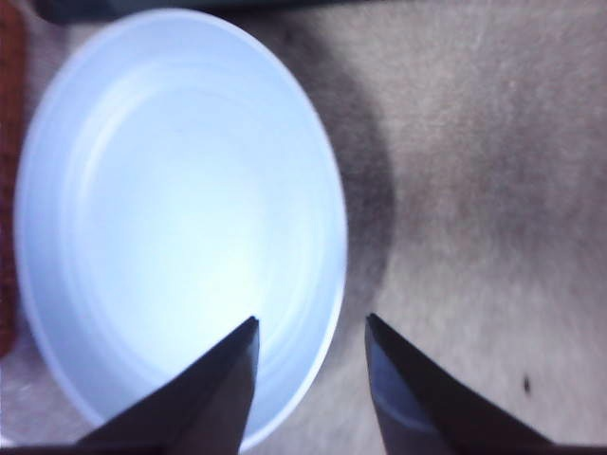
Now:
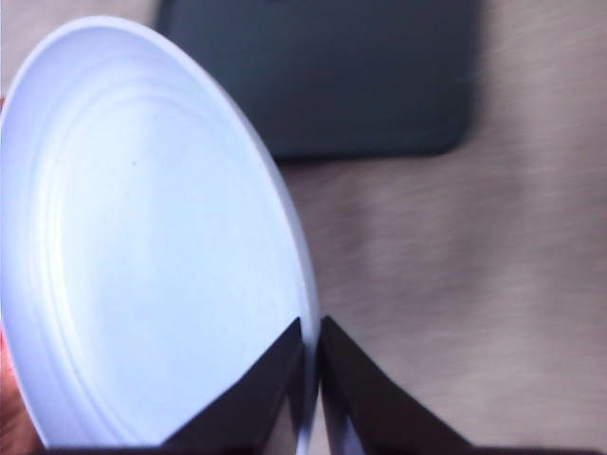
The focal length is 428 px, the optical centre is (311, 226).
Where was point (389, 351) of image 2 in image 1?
[360, 266]
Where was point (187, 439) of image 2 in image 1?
on the gripper
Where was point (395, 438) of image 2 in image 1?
on the gripper
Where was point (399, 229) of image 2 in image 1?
[377, 108]
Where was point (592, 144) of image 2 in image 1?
out of view
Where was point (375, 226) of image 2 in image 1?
[344, 103]
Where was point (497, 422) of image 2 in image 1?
[491, 351]
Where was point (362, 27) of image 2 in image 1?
out of view
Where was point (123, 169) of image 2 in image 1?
out of view
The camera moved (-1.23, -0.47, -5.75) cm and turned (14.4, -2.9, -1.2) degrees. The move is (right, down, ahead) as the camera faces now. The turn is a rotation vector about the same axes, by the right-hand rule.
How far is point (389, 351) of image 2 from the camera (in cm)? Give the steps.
Same point in image 1: (360, 266)
Lens distortion: small
Corrected for the turn = (360, 266) rotated by (-14.4, 2.9, 1.2) degrees = (384, 382)
Parallax in y = 382 - 351 = 31 px
Pixels from centre = 382 - 226 = 156 px
Depth = (focal length * move down - pixels from centre * move ahead) / parallax = (428 * (-0.47) - 156 * (-5.75)) / 31 = (-201.16 - (-897)) / 31 = 695.84 / 31 = 22.4 cm
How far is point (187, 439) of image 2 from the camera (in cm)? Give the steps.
Same point in image 1: it moves with the camera, so can't triangulate
Depth: about 6.6 cm
